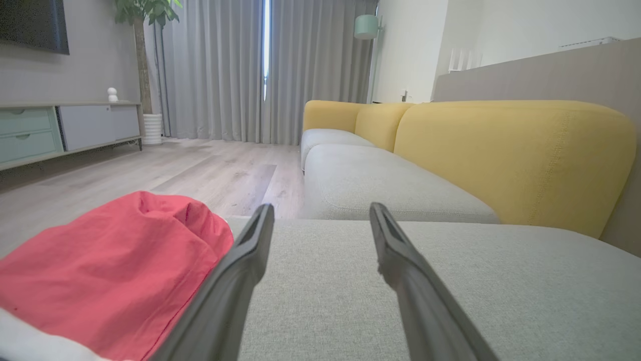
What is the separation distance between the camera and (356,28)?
2935 millimetres

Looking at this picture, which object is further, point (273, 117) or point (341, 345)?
point (273, 117)

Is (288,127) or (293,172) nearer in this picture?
(293,172)

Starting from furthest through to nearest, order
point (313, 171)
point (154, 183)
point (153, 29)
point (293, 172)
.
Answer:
point (153, 29)
point (293, 172)
point (154, 183)
point (313, 171)

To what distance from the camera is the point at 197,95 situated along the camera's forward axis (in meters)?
3.45

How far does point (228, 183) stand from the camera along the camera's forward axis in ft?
6.00

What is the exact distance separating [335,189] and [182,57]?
365.5 cm

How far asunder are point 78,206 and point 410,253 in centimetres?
179.6

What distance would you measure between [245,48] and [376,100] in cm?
192.9

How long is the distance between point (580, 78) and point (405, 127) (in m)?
0.85

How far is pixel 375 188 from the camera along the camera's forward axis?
2.510 feet

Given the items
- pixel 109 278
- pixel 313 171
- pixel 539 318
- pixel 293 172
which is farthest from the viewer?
pixel 293 172

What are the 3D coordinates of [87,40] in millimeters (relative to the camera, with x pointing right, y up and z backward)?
(-2179, 1406, -2152)

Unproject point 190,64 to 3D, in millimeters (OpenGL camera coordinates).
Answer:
(-1794, 1751, -3320)

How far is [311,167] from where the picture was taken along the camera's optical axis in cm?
121.1

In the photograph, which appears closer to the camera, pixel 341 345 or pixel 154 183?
pixel 341 345

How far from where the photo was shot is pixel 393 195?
2.423 feet

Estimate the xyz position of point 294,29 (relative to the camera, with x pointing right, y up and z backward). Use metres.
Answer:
(-0.353, 2.204, -3.299)

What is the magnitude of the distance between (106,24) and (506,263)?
143.44 inches

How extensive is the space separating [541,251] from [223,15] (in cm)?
404.4

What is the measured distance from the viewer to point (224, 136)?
3.65 m

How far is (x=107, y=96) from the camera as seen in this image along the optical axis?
2.45m

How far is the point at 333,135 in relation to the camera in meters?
2.15
